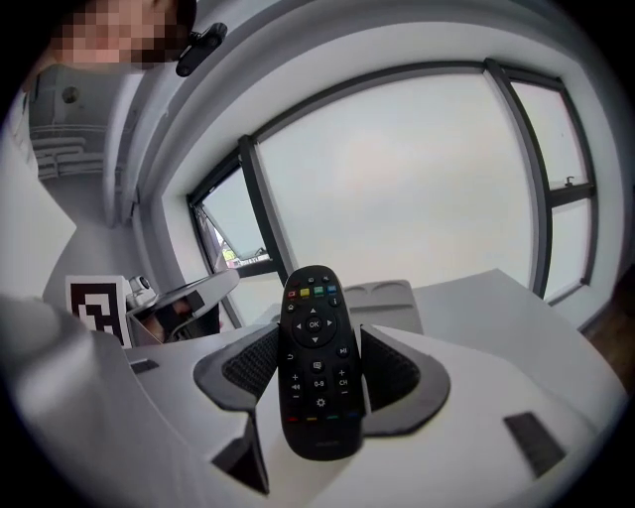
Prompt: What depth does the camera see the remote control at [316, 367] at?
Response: 8.6 centimetres

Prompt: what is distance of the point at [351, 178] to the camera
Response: 72.5 centimetres

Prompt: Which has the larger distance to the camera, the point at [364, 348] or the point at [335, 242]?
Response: the point at [335, 242]

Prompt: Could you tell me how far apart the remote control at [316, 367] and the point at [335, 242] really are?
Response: 78.2 centimetres

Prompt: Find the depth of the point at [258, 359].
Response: 7.9 centimetres

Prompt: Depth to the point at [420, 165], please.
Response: 59.0 centimetres

